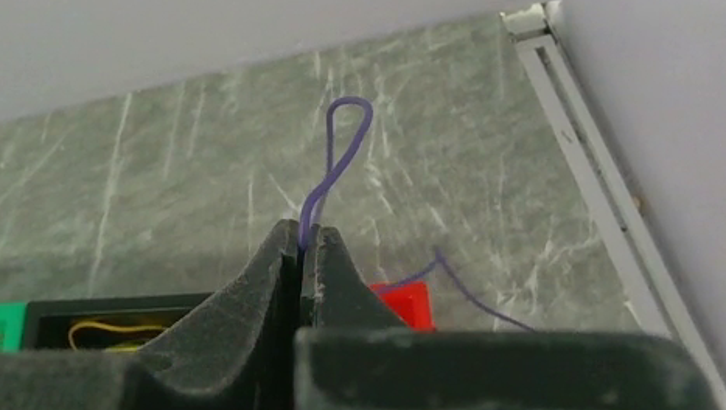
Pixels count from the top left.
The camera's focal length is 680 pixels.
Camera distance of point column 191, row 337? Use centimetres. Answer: 8.5
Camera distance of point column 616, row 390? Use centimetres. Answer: 3.4
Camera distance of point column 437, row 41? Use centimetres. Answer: 57.2
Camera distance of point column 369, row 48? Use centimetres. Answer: 57.0
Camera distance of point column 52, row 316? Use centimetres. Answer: 39.8
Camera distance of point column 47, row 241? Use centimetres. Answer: 50.2
